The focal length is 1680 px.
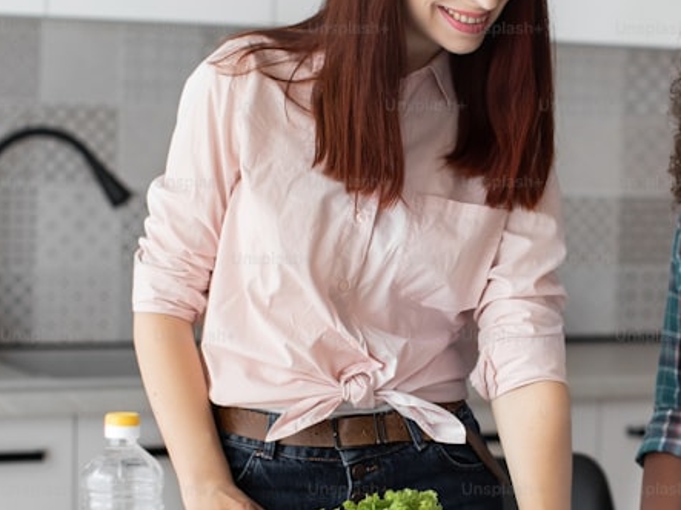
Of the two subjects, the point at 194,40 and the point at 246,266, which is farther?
the point at 194,40

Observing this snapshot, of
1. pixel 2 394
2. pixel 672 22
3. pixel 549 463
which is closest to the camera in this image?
pixel 549 463

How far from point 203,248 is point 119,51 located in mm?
1528

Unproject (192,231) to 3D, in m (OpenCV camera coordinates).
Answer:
(-0.16, -0.03, 1.82)

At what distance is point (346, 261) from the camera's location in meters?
1.84

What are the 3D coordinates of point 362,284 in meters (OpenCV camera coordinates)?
(0.02, 0.03, 1.84)

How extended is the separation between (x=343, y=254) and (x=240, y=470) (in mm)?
258

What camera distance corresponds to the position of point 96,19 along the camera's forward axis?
2.93m

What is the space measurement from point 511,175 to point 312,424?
1.15 ft

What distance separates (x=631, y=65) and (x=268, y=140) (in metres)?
1.97

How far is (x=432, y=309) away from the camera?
6.17 ft

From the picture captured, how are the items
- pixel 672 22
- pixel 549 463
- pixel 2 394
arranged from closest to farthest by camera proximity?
1. pixel 549 463
2. pixel 2 394
3. pixel 672 22

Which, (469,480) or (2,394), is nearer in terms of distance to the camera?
(469,480)

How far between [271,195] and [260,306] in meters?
0.12

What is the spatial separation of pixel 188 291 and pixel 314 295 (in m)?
0.14

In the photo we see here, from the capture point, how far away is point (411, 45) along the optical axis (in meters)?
1.86

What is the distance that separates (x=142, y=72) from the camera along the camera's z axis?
3.30 meters

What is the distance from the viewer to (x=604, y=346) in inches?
140

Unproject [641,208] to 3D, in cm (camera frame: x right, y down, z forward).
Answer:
(67, -10, 368)

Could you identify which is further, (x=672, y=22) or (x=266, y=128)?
(x=672, y=22)

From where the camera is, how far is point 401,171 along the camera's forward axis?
5.93 ft

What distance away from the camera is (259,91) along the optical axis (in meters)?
1.81

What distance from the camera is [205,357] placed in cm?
189
